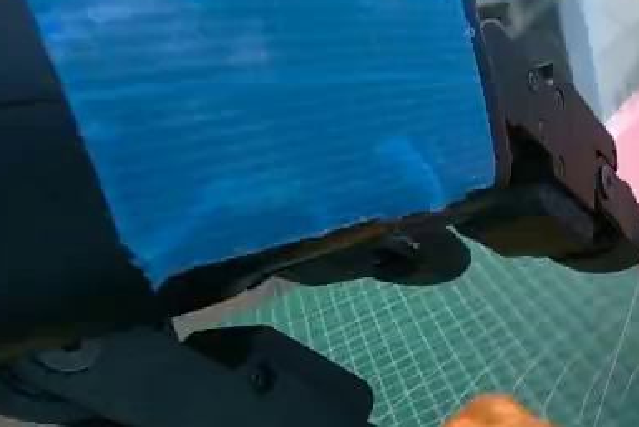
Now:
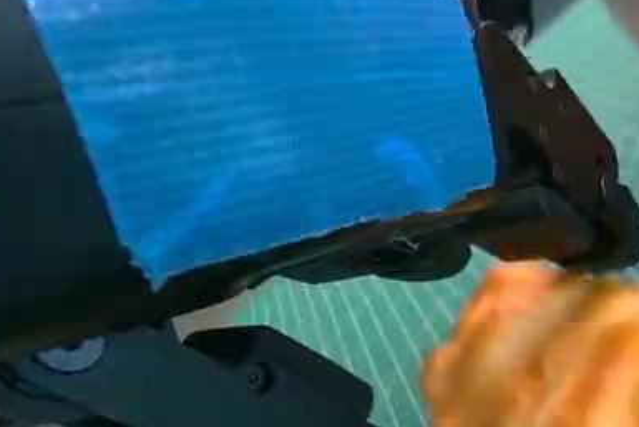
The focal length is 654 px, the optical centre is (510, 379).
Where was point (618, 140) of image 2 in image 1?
[593, 307]
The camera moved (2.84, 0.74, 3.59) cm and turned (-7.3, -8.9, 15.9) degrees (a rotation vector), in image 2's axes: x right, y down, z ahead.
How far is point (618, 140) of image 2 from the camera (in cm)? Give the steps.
Match in image 1: (593, 307)
Lens distortion: small
Corrected for the turn = (593, 307) rotated by (7.3, 8.9, -15.9) degrees = (665, 182)
Shift in x = 665 - 618 = 47 px
Pixels from centre = 665 - 510 = 155 px
Depth = (focal length * move right - pixels from centre * move ahead) / shift = (654 * 2.84 - 155 * 3.59) / 47 = (1857.36 - 556.45) / 47 = 1300.91 / 47 = 27.7 cm
